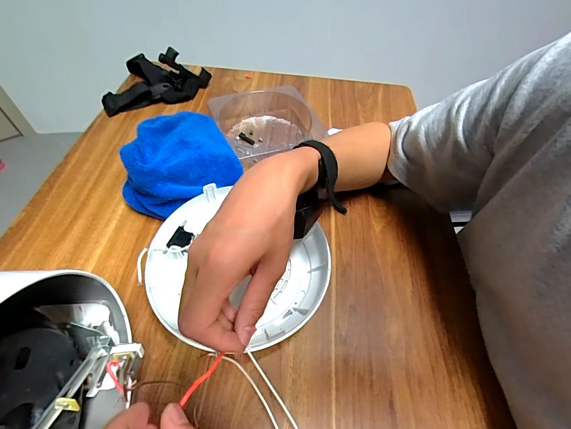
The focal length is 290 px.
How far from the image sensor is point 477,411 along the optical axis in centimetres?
29.0

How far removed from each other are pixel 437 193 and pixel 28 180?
7.330 feet

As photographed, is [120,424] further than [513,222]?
No

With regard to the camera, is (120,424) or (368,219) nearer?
(120,424)

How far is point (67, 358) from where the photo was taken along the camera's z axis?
22.8 cm

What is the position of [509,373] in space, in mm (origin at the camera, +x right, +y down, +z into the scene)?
(209, 149, 276)

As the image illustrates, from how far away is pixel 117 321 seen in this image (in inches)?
10.61

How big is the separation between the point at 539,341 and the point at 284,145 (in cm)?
41.4

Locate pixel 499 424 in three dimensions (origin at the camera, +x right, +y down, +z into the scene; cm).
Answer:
(20.8, 20.4, 28.7)

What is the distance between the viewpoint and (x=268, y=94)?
1.752 ft

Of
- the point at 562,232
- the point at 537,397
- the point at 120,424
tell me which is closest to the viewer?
the point at 120,424

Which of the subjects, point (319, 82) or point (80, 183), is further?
point (319, 82)

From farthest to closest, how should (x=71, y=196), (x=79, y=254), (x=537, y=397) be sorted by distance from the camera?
(x=71, y=196) > (x=79, y=254) > (x=537, y=397)

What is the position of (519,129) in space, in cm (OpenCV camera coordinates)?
(19.3, -7.1, 24.3)

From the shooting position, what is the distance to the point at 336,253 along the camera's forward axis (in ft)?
1.261

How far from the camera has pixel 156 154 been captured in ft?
1.150

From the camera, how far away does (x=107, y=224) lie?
0.400 m

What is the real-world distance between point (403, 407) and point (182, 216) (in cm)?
31.9

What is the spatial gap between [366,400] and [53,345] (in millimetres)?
274

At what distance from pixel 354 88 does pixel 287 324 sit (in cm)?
52.5

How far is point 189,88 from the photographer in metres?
0.578

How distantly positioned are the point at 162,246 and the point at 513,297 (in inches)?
14.23

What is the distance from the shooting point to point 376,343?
322 millimetres
